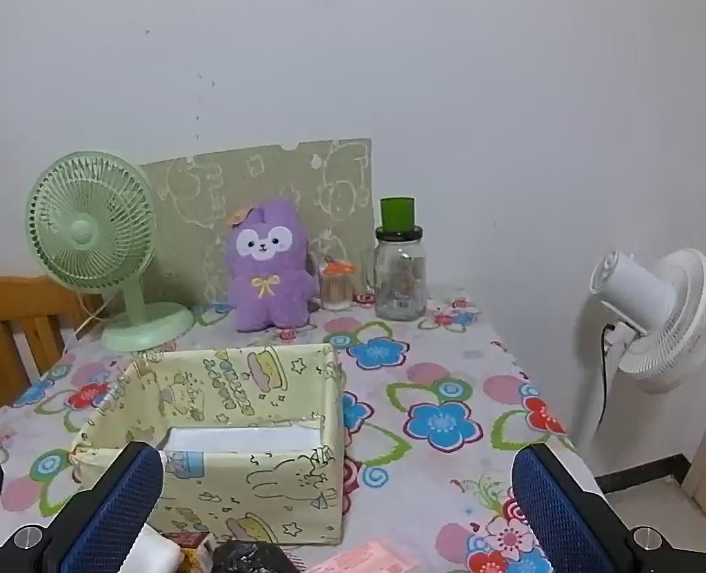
the depth at point (414, 168), in centimetres? No need to be exact. Reply in plain English.

About 73 cm from the camera.

How far is point (578, 225) from me, looking through this camera, in centimetres? No need to be exact. Reply in plain English.

Estimated at 77 cm.

Tell me whether point (464, 94) is closer to the camera than point (214, 474).

No.

Along the viewing direction, how far away is point (544, 532), in centimetres? No need to be exact. Reply in plain English.

Around 8 cm.

Estimate the real-world distance between point (544, 532) and point (214, 474). In centimetres, please. No need to be exact. Reply in plain English.

Roughly 22 cm in a straight line.

